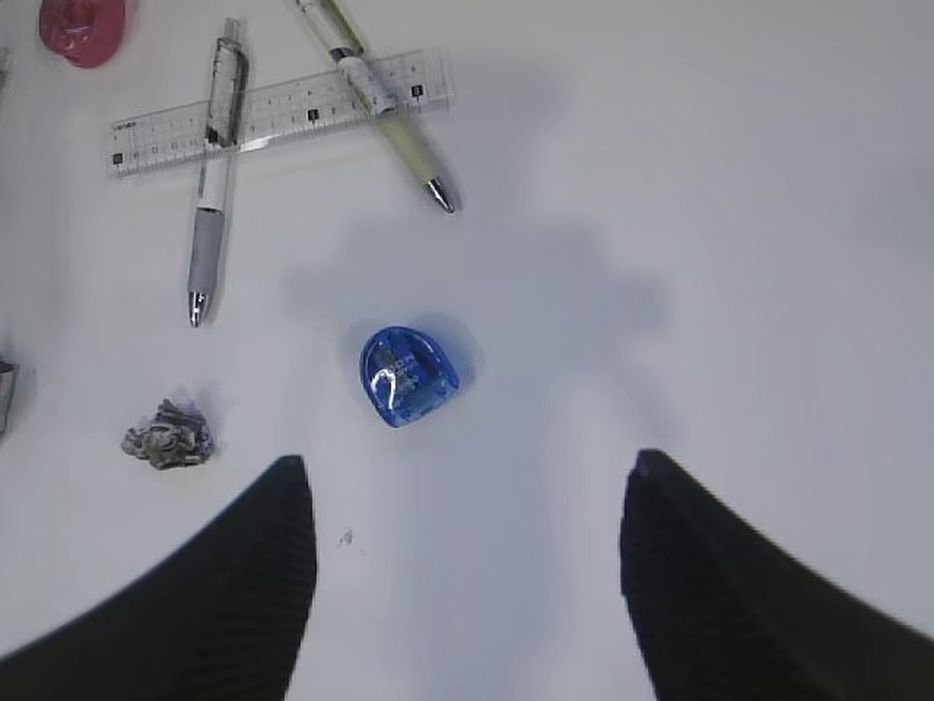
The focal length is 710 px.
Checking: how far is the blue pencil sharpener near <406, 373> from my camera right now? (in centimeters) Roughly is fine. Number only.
30

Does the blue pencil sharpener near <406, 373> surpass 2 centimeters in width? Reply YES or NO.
YES.

